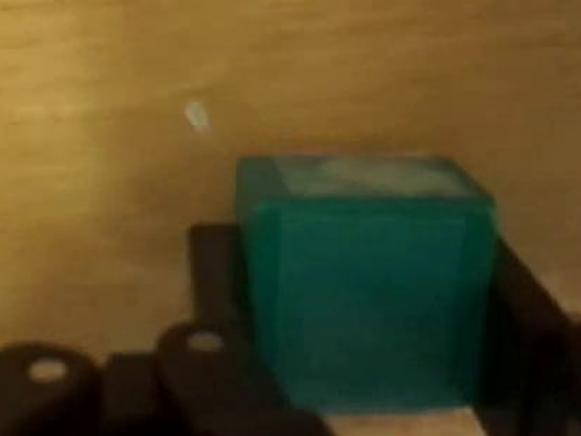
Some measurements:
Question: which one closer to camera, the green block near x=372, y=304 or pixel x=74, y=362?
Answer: pixel x=74, y=362

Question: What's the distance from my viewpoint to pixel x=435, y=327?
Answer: around 149 millimetres

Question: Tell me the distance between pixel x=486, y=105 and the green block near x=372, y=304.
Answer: around 42 millimetres

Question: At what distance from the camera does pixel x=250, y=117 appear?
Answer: around 168 millimetres

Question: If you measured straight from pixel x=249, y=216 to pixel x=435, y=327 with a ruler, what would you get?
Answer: around 30 millimetres

